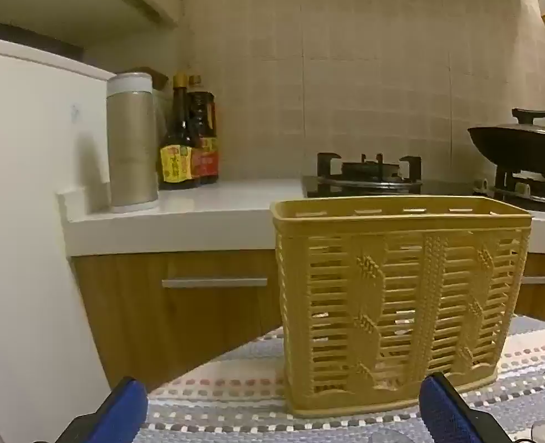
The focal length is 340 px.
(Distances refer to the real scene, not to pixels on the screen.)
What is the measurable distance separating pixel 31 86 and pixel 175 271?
32.6cm

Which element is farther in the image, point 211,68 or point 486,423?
point 211,68

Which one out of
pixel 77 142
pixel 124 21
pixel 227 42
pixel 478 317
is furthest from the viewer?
pixel 227 42

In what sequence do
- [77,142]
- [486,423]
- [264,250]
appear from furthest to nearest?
[77,142] > [264,250] > [486,423]

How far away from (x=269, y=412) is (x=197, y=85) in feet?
2.635

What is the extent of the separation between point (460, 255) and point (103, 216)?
0.426m

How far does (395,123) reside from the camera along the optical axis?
0.927 meters

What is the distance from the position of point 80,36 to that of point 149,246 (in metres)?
0.817

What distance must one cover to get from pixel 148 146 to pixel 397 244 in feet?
1.276

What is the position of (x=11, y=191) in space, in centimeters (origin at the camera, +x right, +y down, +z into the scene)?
(-30.7, -5.2, 32.0)

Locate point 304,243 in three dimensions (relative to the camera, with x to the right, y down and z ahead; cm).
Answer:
(1.8, 1.2, 18.6)

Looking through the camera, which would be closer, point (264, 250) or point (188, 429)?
point (188, 429)

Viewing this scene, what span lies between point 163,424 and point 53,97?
442mm

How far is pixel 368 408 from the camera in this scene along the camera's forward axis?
0.694 ft

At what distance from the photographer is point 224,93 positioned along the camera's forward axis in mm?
942

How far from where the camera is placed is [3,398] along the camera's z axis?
25.4 centimetres

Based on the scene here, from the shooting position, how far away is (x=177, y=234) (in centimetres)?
41.6

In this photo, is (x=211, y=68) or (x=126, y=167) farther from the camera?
(x=211, y=68)

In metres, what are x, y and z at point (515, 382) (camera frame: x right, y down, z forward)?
(0.207, 0.126, 0.211)

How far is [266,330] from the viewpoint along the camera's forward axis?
442 millimetres

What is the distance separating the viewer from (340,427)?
20.1cm

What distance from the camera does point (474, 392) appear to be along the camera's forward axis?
213 mm

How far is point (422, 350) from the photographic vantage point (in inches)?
7.99
